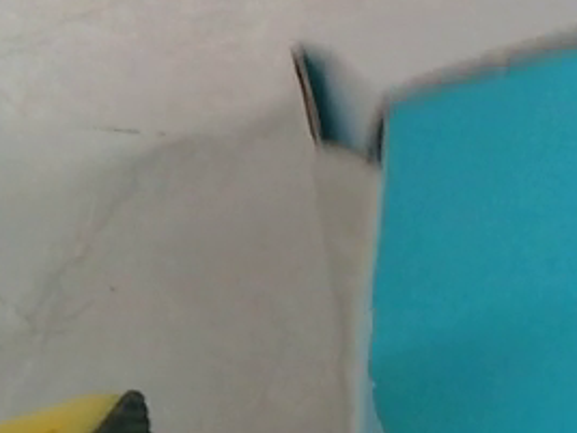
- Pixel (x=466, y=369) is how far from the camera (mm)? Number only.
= 125
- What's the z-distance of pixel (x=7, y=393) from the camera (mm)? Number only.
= 212
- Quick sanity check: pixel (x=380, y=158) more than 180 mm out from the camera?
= no
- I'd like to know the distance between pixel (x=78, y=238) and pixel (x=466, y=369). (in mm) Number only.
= 142
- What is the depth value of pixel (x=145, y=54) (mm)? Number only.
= 281
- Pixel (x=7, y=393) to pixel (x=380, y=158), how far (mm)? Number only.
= 155
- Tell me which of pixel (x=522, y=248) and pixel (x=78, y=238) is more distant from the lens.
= pixel (x=78, y=238)
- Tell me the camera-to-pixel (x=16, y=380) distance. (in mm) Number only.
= 214
